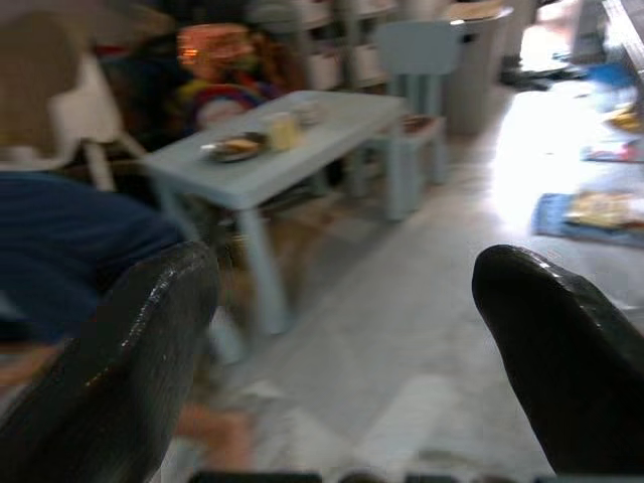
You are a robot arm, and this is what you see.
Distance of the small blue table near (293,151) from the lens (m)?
1.010
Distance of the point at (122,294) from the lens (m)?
0.070
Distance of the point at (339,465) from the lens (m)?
0.828
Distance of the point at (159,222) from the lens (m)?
0.853
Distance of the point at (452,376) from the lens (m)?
0.930
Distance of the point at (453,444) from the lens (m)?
0.825
